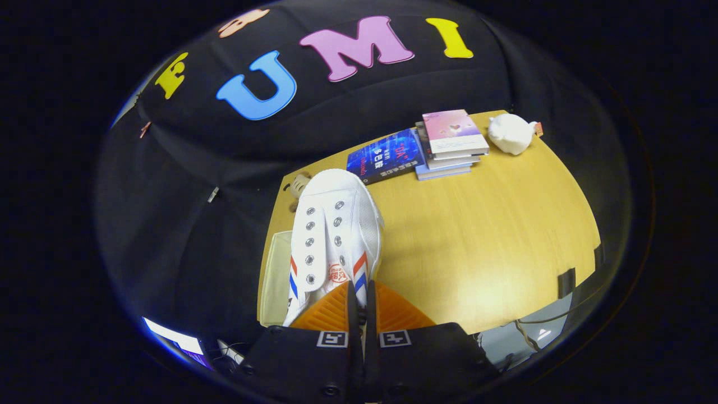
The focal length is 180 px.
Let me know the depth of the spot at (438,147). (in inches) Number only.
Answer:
17.6
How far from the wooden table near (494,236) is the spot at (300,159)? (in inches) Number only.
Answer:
36.0
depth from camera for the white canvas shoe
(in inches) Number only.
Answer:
6.0
